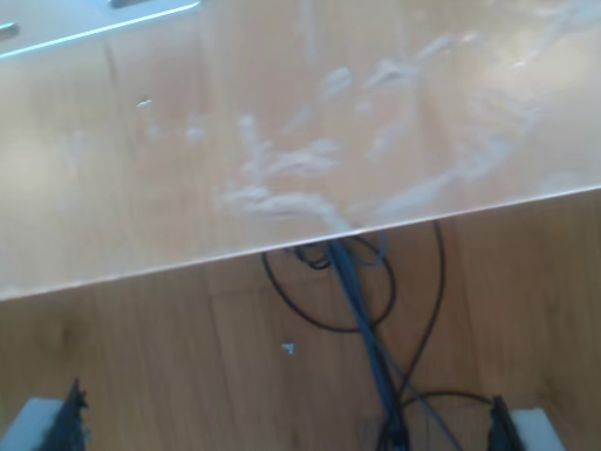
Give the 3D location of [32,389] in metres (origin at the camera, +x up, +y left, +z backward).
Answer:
(-0.277, 0.453, -1.202)

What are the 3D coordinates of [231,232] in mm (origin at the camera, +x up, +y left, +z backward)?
(-3, 32, -334)

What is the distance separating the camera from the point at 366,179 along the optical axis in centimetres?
32.4

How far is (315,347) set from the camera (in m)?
1.107

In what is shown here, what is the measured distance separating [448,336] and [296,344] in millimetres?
231

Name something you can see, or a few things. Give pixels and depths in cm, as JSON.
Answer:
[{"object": "pale table", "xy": [293, 113], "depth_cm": 32.4}, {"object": "metal bracket", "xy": [70, 13], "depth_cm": 32.5}]

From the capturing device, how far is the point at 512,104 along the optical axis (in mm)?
310

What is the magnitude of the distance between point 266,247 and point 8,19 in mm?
157

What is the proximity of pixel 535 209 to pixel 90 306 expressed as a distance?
2.316 ft

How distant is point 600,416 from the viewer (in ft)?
3.481

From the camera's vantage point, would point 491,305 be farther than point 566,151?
Yes

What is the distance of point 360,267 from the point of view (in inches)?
42.41

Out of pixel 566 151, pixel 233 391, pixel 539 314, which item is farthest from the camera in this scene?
pixel 233 391

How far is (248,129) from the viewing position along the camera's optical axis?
0.327 meters

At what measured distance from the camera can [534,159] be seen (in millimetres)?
312

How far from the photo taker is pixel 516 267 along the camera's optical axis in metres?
1.045

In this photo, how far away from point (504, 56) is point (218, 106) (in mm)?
127

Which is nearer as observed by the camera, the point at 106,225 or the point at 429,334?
the point at 106,225
